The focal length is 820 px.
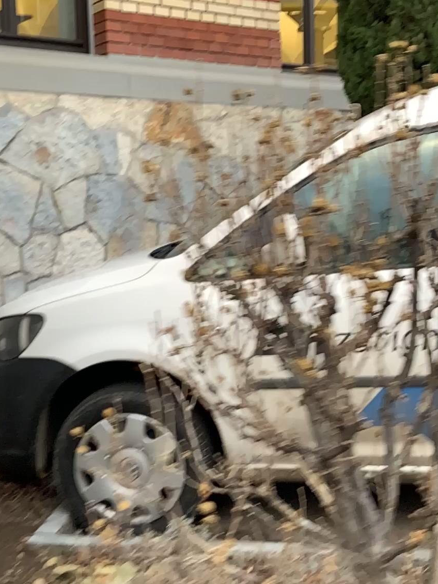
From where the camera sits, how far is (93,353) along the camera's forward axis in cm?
314

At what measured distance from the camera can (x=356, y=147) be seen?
4.83 feet

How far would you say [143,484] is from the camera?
1.86 m

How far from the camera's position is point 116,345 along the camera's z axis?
10.2 feet

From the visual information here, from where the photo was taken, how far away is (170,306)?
3031 mm

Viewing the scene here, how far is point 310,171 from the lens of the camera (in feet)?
4.63

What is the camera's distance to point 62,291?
3241 mm

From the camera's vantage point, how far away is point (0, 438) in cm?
338

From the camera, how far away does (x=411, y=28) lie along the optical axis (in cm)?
485
